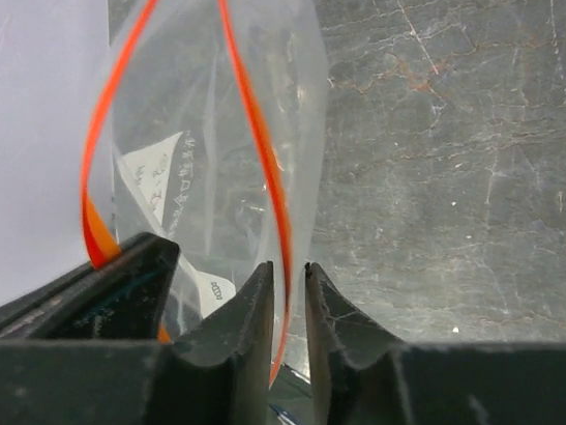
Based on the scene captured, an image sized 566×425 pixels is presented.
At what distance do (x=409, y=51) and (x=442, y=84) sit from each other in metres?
0.04

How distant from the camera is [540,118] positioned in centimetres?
24.4

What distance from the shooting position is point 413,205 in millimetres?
309

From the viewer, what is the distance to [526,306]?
0.870ft

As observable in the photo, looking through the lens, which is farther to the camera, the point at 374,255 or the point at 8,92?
the point at 8,92

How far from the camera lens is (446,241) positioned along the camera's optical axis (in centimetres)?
29.6

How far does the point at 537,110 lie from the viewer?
0.24 meters

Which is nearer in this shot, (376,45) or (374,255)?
(376,45)

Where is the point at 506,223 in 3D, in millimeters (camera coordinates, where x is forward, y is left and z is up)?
(266, -150, -7)

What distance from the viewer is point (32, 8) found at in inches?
22.56

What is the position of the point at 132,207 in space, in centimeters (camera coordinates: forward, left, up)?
(61.6, 22.7, 0.7)

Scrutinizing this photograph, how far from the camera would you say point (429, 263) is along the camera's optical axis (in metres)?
0.31

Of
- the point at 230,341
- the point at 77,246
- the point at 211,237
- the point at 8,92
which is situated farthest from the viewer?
the point at 77,246

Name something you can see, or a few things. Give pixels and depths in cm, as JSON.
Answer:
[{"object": "bag", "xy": [179, 107], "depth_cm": 49.1}]

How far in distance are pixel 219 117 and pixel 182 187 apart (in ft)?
0.36

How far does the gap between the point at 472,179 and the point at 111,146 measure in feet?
1.77

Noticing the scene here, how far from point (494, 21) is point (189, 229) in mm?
378

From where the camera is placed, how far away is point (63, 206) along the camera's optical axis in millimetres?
676
